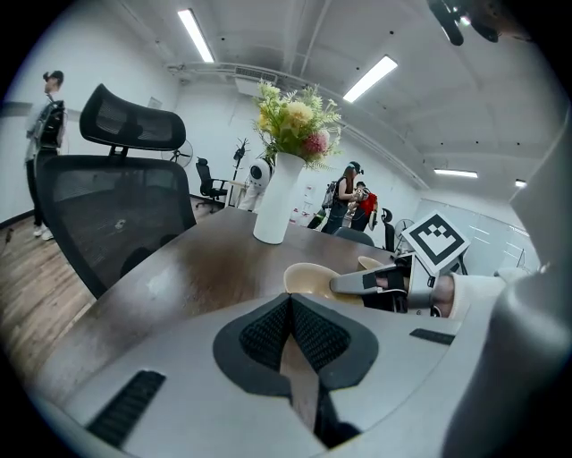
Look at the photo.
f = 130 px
The held bowl seen at x=311, y=277 has a depth from the camera of 0.21 meters.
Pixel x=315, y=205 has a depth from the camera of 3.26 meters.
Pixel x=339, y=113 has a depth from the camera of 2.50 meters.
Pixel x=191, y=151 has a depth from the camera of 2.48 meters.
Pixel x=214, y=298 has a depth from the camera of 0.16 meters.
Pixel x=246, y=141 has a depth from the camera of 2.67 meters.
Pixel x=347, y=130 has a depth from the camera of 2.53 meters.
The z-distance from the camera to pixel x=163, y=237 is 0.35 meters.
